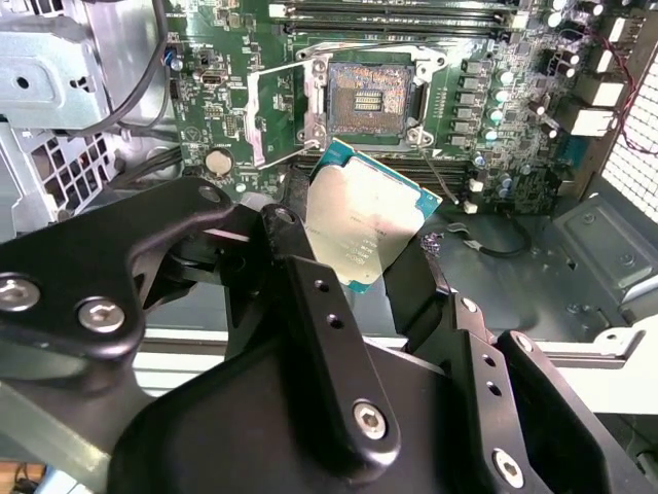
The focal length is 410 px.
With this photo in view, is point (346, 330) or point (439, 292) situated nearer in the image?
point (346, 330)

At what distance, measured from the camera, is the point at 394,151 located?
31.4cm

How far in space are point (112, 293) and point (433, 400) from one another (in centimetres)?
6.3

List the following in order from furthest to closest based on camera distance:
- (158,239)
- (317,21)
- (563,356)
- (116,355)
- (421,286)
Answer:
(317,21)
(563,356)
(421,286)
(158,239)
(116,355)

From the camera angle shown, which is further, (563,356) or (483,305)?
(483,305)

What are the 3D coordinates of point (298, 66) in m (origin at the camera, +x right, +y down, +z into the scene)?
(-0.020, -0.123, 0.280)

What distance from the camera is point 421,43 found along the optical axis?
0.268m

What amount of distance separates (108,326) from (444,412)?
0.063 m

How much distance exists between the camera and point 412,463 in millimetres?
67

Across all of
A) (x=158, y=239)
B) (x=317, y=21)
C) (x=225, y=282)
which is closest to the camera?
(x=158, y=239)

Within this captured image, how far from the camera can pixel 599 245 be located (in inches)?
10.00

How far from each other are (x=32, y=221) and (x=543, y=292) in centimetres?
34.2

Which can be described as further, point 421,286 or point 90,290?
point 421,286

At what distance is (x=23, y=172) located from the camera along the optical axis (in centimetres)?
24.4

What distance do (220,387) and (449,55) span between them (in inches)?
10.84

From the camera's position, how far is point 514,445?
0.072m

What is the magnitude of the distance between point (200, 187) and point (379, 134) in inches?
8.77

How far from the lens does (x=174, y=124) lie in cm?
32.2

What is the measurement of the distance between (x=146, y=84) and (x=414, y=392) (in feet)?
0.796

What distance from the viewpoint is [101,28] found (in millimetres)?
280

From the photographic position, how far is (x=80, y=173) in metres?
0.293

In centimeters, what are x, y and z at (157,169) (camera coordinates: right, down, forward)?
(-14.2, -6.3, 33.8)

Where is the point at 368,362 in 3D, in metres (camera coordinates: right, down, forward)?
(0.007, 0.021, 0.073)
